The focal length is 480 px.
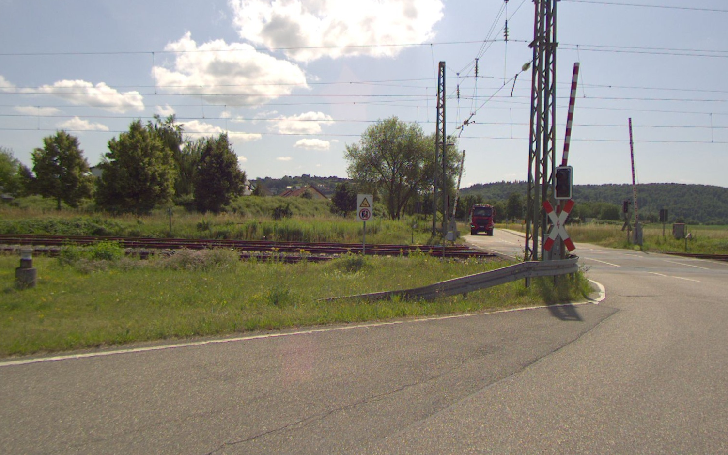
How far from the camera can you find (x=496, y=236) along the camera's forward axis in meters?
35.2

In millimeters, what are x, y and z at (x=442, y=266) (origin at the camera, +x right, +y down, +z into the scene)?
(2066, 987, 12730)

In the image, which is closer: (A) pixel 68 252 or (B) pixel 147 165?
(A) pixel 68 252

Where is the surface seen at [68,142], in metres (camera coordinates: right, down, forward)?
(-27.31, -7.50, 42.63)

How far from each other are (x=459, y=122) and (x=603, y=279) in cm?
1392

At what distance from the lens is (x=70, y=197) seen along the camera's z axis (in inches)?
1651

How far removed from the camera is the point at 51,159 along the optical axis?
41.7 m

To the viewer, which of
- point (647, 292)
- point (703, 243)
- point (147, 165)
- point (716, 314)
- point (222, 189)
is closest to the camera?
point (716, 314)

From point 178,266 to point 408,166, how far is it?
137ft

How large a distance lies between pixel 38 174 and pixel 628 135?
156 feet

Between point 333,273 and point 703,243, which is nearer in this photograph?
point 333,273

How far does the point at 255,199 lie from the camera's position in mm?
57453

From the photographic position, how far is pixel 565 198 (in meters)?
11.9

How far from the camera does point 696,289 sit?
11297 mm

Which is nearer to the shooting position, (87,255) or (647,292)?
(647,292)

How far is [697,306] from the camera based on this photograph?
885cm

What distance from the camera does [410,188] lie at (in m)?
53.1

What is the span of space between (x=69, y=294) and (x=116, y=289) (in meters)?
1.11

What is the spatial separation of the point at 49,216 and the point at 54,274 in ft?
80.3

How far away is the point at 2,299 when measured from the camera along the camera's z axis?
741 centimetres

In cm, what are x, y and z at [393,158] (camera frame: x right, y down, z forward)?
(343, -780, 5625)

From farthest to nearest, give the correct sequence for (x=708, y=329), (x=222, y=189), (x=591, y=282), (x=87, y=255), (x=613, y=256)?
(x=222, y=189) > (x=613, y=256) > (x=87, y=255) > (x=591, y=282) > (x=708, y=329)

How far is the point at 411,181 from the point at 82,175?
33015mm
